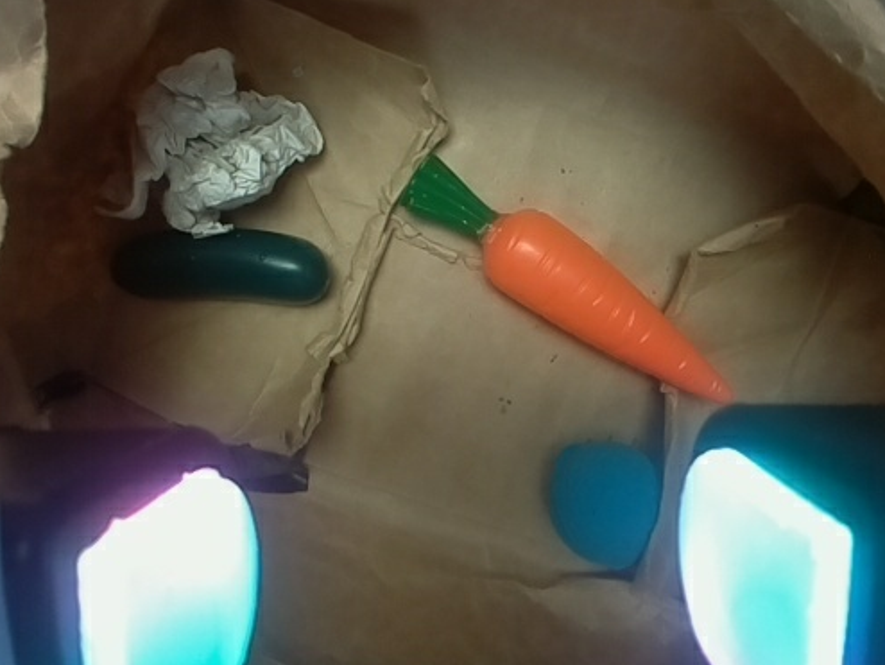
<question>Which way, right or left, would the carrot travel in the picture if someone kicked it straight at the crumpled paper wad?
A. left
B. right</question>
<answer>A.</answer>
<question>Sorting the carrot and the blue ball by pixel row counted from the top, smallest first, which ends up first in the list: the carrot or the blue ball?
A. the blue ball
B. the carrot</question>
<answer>B.</answer>
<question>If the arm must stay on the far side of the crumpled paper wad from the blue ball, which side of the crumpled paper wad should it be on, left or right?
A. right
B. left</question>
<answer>B.</answer>
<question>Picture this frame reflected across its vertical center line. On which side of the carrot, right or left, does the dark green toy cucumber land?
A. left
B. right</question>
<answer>B.</answer>
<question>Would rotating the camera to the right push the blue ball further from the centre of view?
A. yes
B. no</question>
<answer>B.</answer>
